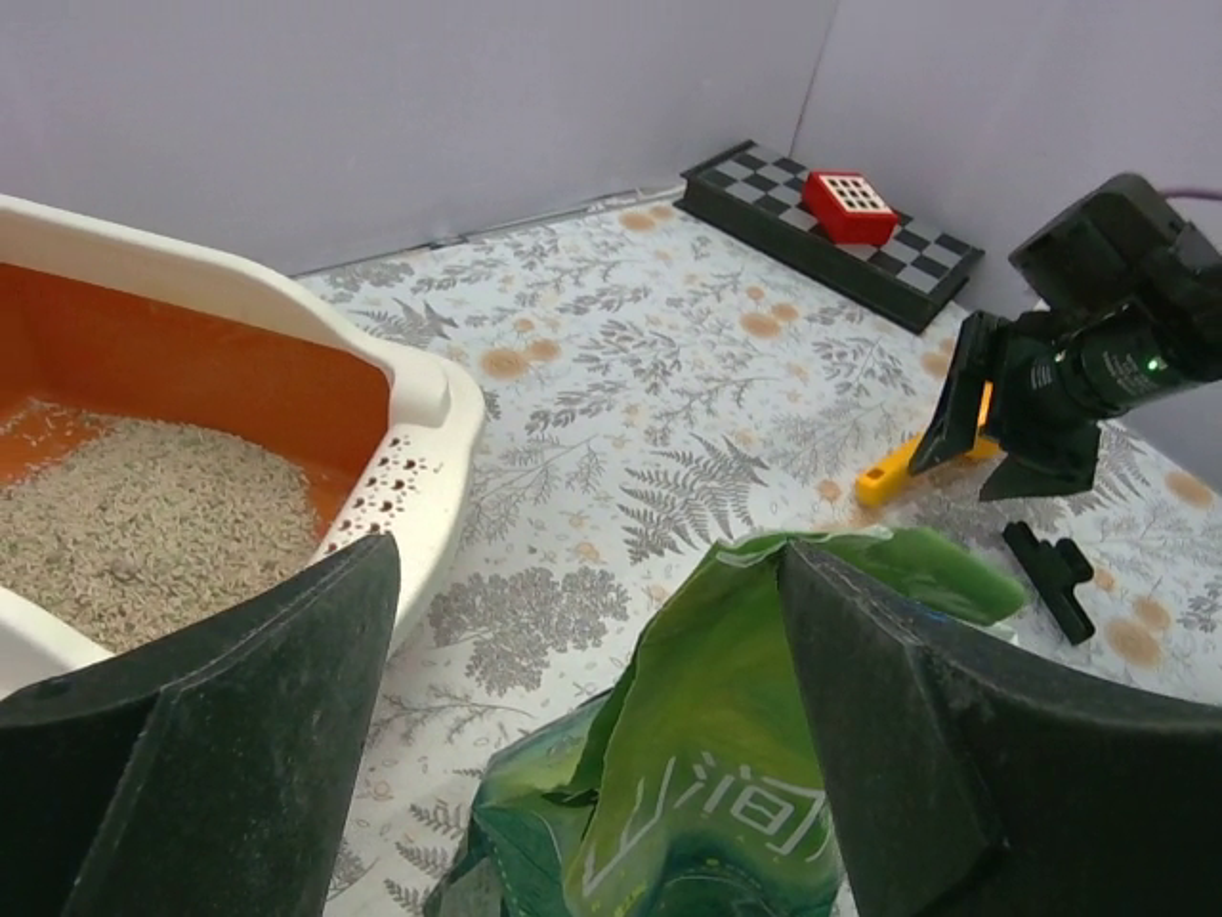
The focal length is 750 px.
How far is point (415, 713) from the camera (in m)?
0.435
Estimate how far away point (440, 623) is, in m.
0.476
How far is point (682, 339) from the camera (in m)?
0.706
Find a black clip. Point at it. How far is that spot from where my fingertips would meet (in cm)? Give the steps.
Where the fingertips would meet: pixel (589, 556), depth ~ 14.9 cm
Black clip: pixel (1058, 564), depth ~ 54.1 cm
Ahead = object depth - fingertip depth = 54.1 - 14.9 = 39.2 cm
Right of the fingertips ~ 33.9 cm
Down from the fingertips ~ 5.4 cm
Total distance = sqrt(ahead**2 + right**2 + down**2) = sqrt(39.2**2 + 33.9**2 + 5.4**2) = 52.1 cm
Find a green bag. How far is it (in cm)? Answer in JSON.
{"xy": [673, 797], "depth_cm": 24.0}
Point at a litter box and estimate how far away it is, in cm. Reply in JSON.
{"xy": [125, 323], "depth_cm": 49.2}
